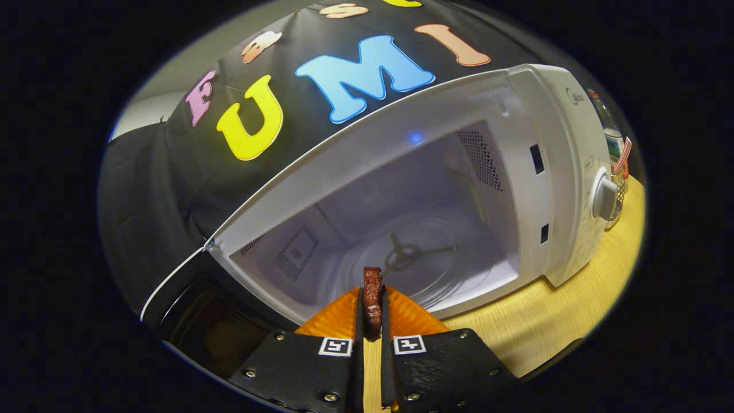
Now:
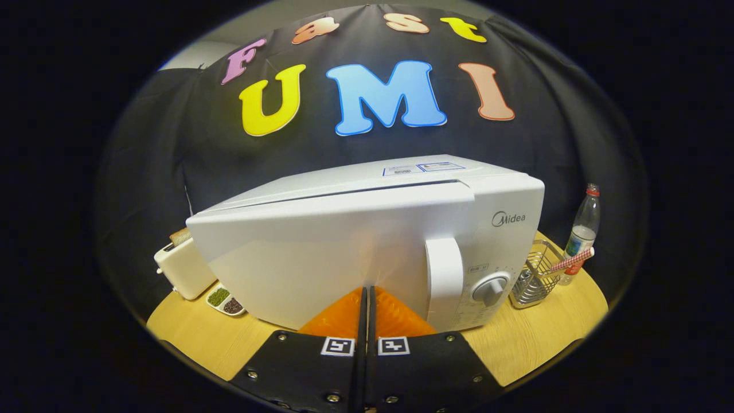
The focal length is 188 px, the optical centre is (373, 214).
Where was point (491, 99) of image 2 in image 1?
[461, 49]
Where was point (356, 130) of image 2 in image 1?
[352, 112]
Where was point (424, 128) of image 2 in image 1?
[417, 89]
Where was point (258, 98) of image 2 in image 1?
[237, 122]
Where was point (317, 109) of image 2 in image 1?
[302, 108]
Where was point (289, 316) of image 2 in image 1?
hidden
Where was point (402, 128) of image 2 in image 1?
[396, 96]
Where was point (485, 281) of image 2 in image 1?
[598, 182]
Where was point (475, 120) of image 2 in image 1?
[459, 70]
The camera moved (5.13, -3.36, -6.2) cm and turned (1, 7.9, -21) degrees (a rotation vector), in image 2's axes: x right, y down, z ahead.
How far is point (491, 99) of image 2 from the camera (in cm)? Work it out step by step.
Same point in image 1: (461, 49)
Lens distortion: too large to triangulate
Depth ≈ 42.2 cm
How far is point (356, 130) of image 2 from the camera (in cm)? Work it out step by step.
Same point in image 1: (352, 112)
Lens distortion: too large to triangulate
Depth ≈ 52.4 cm
